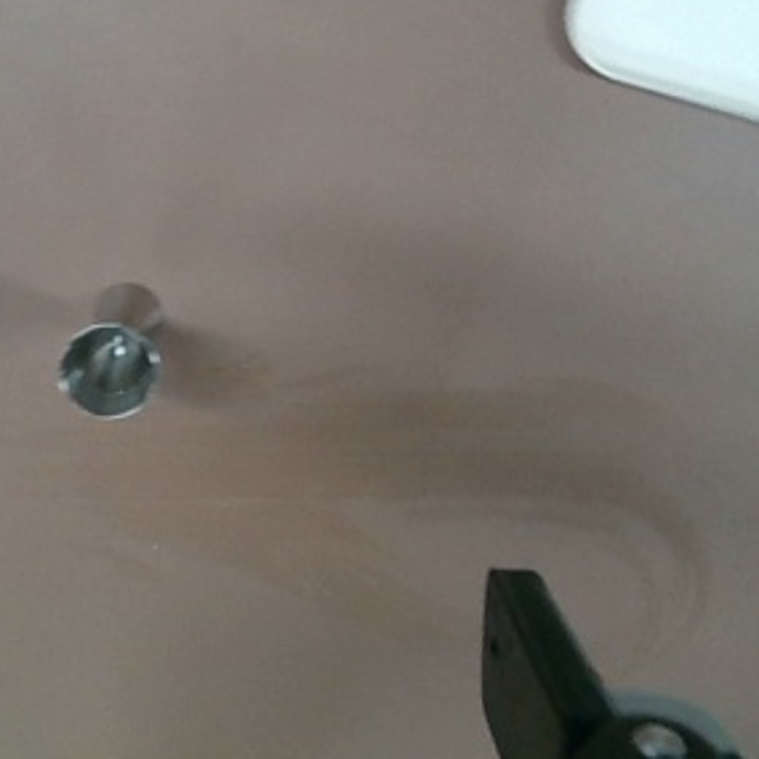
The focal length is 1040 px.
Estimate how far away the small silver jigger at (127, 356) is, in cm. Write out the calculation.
True size: about 4.4 cm
Edges: (85, 330), (159, 376)
Size in pixels = sqrt((159 - 85)^2 + (376 - 330)^2) = 87 px
Distance = focal length * true size / size in pixels = 1040 * 4.4 / 87 = 52.6 cm
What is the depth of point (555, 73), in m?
0.596
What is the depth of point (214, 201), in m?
0.606
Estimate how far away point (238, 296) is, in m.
0.616
